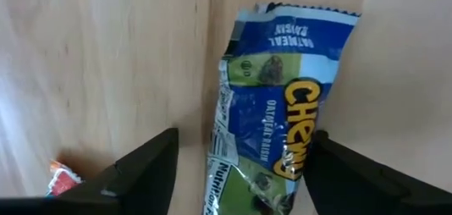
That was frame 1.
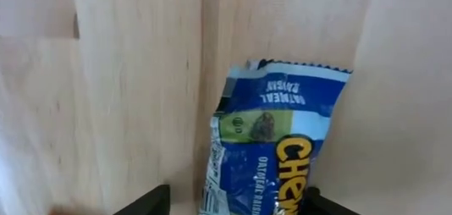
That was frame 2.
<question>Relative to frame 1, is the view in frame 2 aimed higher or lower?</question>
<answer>higher</answer>
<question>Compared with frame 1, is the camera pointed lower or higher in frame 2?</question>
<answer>higher</answer>
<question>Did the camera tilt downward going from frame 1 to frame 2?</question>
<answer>no</answer>
